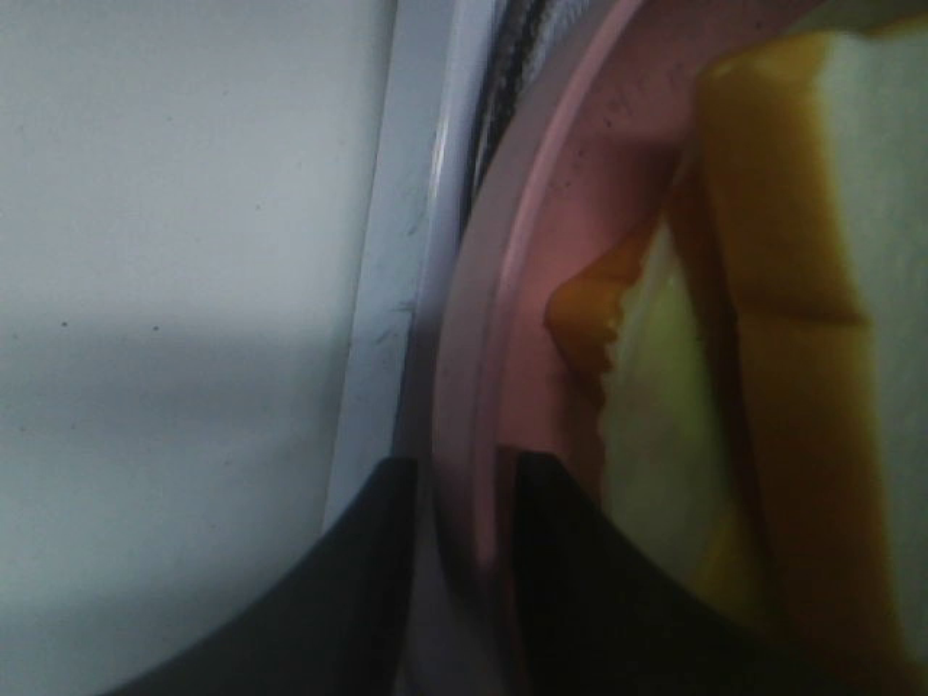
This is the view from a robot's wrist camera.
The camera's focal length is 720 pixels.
[request] Would the tool's pointing direction hit within 0.9 inches of the sandwich at pixel (770, 364)?
[reply] No
